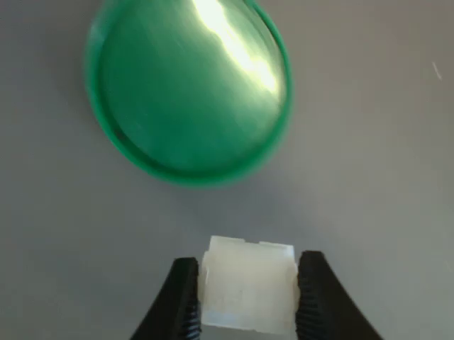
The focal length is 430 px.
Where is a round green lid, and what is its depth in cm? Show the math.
Position in the image: (188, 79)
Endpoints: (88, 91), (291, 91)
Span in pixels = 291 - 88 = 203 px
Actual span ≈ 8.8 cm
Distance = focal length · actual span / span in pixels = 430 · 8.8 / 203 = 18.6 cm
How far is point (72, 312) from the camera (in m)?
0.23
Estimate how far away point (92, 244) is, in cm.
21.7
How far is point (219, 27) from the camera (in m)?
0.18
